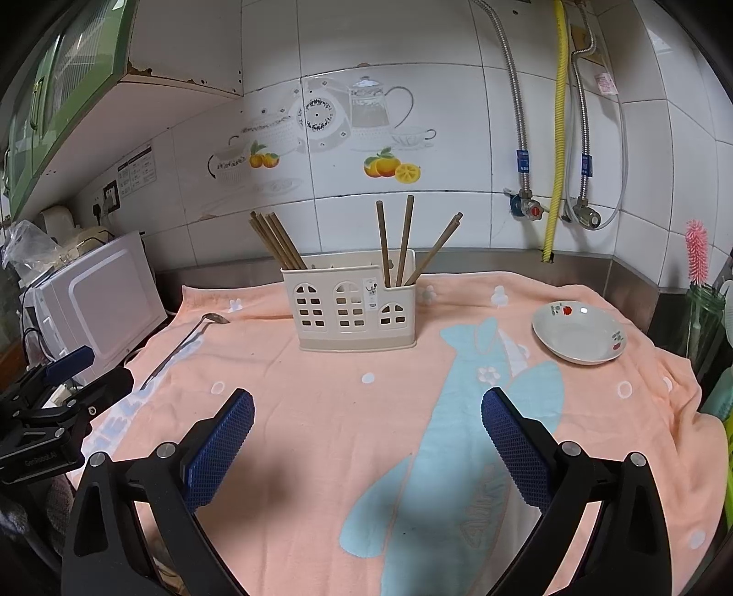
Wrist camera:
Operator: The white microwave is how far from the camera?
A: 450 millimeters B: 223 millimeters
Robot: A
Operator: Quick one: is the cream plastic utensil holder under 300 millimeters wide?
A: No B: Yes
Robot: B
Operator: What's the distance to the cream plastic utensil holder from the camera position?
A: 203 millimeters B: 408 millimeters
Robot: B
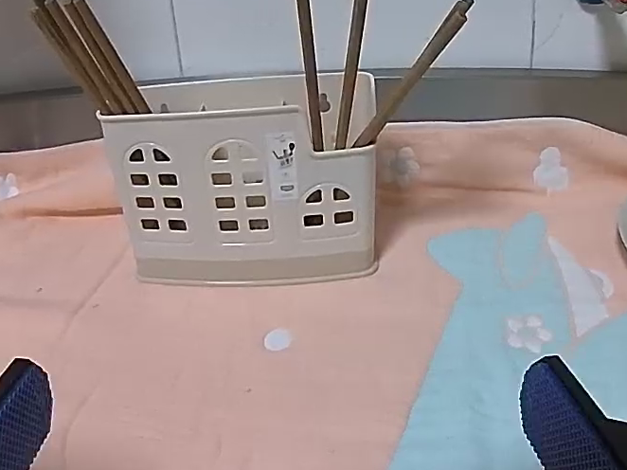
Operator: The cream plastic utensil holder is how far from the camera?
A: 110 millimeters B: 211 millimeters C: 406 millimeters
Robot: C
